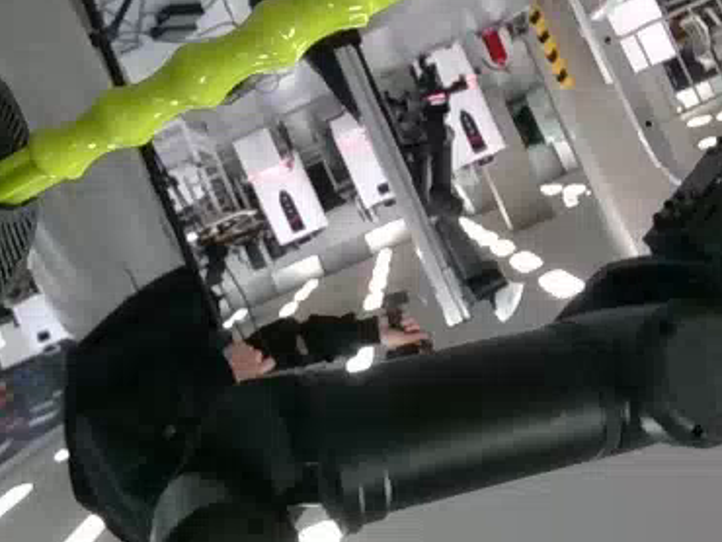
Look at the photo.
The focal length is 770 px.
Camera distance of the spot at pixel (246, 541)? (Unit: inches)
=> 14.0 in
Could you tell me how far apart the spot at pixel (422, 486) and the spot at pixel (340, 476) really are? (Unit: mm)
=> 42 mm
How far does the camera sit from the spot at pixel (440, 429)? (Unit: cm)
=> 39.2 cm
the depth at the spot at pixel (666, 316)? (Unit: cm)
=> 41.4 cm
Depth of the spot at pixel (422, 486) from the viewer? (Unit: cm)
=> 39.5 cm
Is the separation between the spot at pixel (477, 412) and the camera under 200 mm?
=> No
